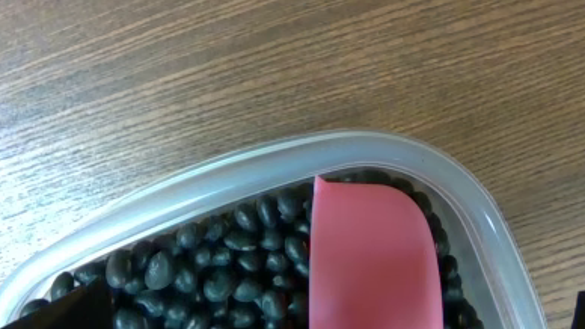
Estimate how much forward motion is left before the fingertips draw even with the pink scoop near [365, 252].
Roughly 3.2 centimeters ahead of the tips.
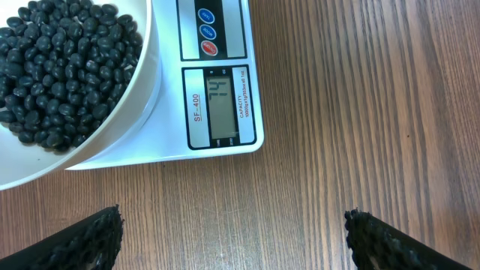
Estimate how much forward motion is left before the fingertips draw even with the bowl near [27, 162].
Roughly 6.4 centimeters ahead of the tips.
